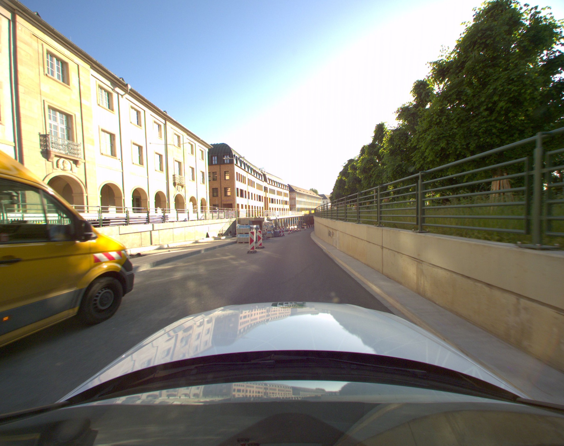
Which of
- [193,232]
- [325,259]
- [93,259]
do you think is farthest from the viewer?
[193,232]

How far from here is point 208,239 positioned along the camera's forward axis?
82.5 feet

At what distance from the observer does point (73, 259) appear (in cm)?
295

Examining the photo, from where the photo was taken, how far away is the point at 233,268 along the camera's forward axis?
731 cm

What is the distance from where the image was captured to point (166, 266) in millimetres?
7966

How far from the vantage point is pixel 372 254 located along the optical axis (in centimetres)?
643

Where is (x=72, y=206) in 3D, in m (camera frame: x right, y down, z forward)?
(-3.03, -0.21, 2.99)

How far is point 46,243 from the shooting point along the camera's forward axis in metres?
2.64

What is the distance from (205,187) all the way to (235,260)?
31279 mm

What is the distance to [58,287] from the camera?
8.99 feet

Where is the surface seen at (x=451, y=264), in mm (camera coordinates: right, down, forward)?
(2543, 652, 3248)

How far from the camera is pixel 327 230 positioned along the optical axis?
15.8m

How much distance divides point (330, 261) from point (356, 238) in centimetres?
135

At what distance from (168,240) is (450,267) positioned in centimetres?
2013

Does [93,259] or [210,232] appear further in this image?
[210,232]

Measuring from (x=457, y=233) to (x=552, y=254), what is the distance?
210 cm

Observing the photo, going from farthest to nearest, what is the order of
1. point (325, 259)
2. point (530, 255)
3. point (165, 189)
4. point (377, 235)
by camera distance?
1. point (165, 189)
2. point (325, 259)
3. point (377, 235)
4. point (530, 255)

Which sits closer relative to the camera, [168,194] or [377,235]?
[377,235]

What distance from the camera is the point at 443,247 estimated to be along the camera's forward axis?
11.1 feet

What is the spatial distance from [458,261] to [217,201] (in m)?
50.5

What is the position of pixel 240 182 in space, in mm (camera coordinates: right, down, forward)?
(-11444, -9597, 52700)

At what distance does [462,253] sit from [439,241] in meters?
0.49

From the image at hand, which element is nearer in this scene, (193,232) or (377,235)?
(377,235)
